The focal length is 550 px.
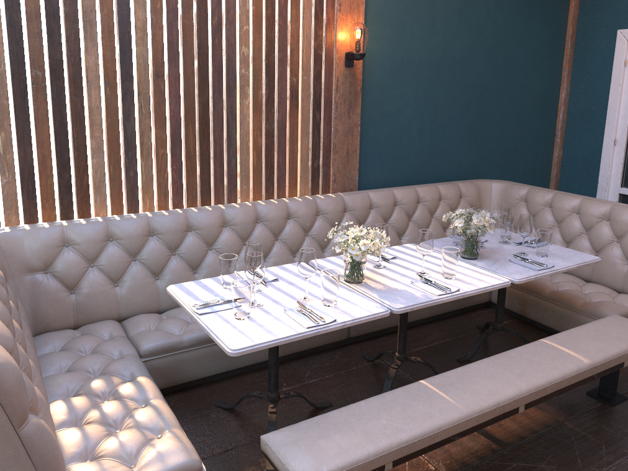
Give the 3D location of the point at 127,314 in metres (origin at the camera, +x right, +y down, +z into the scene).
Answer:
(-1.10, 0.46, 3.28)

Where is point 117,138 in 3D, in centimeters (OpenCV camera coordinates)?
(-120, -59, 331)

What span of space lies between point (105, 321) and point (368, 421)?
5.63ft

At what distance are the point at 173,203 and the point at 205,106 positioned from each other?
0.67 meters

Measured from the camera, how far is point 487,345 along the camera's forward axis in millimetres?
3677

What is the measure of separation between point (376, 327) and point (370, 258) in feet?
2.26

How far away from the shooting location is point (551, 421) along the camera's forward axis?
2.88 m

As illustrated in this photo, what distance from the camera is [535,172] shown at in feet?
18.1

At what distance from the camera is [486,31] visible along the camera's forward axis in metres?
4.73

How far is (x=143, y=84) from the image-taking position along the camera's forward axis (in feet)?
10.9

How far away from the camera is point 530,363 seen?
2.64m

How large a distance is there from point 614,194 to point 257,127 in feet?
11.8

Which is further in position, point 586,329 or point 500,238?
point 500,238

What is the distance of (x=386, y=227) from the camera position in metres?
3.00

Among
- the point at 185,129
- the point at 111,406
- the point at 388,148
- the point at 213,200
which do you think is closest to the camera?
the point at 111,406

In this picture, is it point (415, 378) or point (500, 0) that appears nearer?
point (415, 378)

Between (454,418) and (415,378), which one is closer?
(454,418)

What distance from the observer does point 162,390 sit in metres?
3.02

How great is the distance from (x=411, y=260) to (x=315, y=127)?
136 centimetres

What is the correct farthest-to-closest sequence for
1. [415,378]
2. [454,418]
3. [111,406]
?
1. [415,378]
2. [111,406]
3. [454,418]

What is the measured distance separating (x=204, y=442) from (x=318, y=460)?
911mm

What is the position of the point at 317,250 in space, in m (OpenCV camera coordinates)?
(0.03, 0.10, 3.92)

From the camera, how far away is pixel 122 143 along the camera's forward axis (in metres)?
3.37
